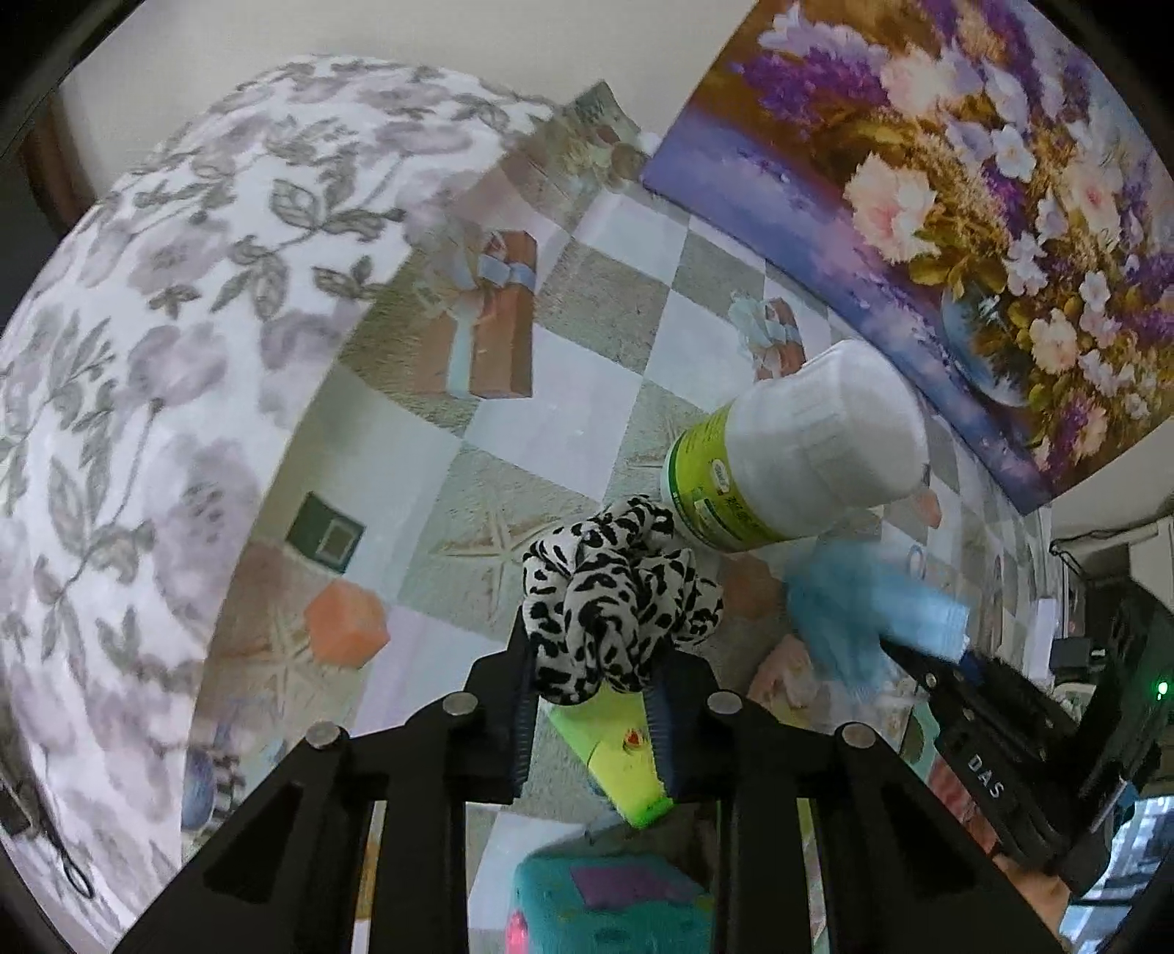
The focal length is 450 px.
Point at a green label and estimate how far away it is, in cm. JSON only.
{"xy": [703, 488], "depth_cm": 16.3}
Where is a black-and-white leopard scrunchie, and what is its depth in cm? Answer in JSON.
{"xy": [609, 591], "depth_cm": 10.0}
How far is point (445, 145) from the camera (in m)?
0.209
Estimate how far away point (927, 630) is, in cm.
15.5
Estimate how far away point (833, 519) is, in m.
0.135
